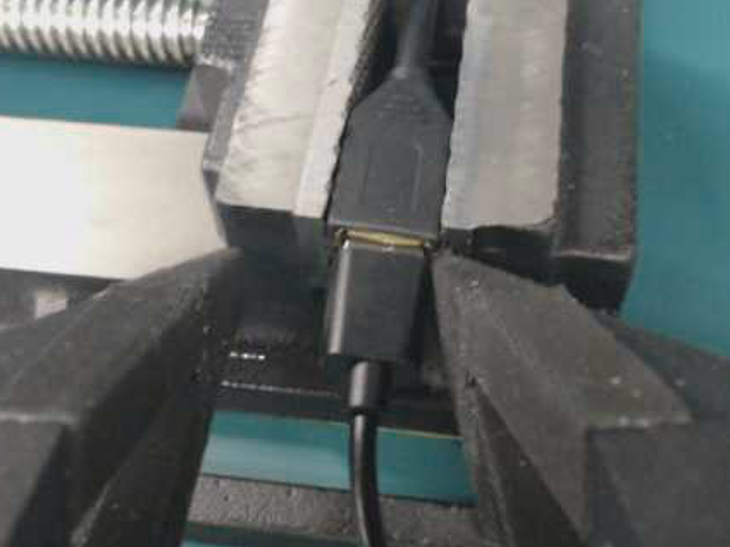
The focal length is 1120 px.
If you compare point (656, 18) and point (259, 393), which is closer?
point (259, 393)

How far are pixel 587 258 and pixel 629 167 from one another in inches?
0.80

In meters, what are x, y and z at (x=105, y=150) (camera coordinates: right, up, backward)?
(-0.051, 0.024, -0.222)

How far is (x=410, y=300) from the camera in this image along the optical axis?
16.8 cm

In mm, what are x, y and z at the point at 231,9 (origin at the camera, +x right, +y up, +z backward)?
(-25, 50, -211)

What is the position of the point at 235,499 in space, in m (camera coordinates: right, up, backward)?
(-0.023, -0.040, -0.197)

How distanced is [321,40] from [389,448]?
0.08m

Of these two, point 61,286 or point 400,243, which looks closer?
point 400,243

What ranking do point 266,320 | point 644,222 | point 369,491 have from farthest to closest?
1. point 644,222
2. point 266,320
3. point 369,491

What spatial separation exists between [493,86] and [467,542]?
77 millimetres

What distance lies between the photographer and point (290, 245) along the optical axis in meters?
0.18

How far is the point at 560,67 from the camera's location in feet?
0.62

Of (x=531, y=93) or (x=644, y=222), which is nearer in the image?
(x=531, y=93)

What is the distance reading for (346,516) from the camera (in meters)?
0.20

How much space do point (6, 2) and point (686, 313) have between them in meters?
0.15

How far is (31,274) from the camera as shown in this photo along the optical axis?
8.05 inches

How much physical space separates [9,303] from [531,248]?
10.1 centimetres

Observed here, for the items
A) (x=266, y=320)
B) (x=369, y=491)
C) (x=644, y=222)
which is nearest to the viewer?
(x=369, y=491)

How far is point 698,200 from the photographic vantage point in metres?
0.25

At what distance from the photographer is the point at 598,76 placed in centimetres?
19.8

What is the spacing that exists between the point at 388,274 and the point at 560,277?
3.0cm

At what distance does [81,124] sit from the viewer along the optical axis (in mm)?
226

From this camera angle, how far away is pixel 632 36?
0.20 meters
